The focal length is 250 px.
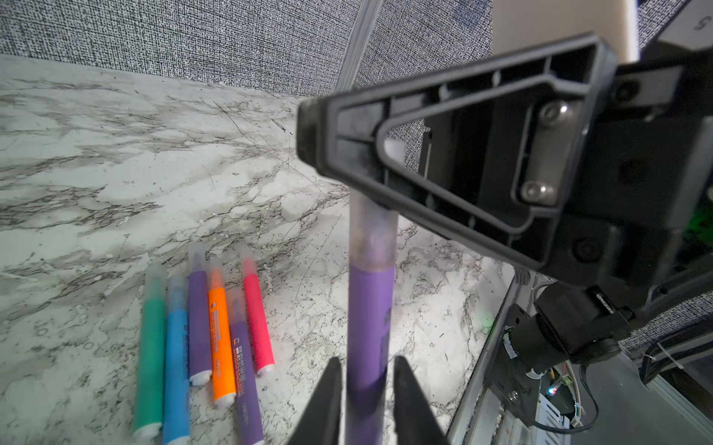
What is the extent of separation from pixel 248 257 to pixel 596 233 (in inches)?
11.71

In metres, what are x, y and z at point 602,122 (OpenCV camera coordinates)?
(0.075, -0.031, 0.079)

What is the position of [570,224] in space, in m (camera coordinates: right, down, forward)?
(0.067, -0.001, 0.081)

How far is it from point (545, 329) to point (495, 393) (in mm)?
107

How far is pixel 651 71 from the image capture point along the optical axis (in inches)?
2.79

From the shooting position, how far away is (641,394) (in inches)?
18.31

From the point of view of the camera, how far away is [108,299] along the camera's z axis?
212 mm

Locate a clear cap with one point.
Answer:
(373, 230)

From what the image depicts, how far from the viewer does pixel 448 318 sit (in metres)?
0.376

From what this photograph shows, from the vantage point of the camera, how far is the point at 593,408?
0.382m

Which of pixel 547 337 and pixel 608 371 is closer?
pixel 547 337

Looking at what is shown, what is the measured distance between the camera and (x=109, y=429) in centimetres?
16.6

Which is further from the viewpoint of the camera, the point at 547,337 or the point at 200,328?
the point at 547,337

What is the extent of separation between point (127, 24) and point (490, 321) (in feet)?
2.570

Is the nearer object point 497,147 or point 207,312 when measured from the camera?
point 497,147

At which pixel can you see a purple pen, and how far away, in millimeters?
(370, 320), 82 millimeters

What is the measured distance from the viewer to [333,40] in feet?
2.356

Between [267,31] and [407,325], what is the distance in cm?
67.6

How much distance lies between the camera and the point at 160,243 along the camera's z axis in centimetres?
26.3
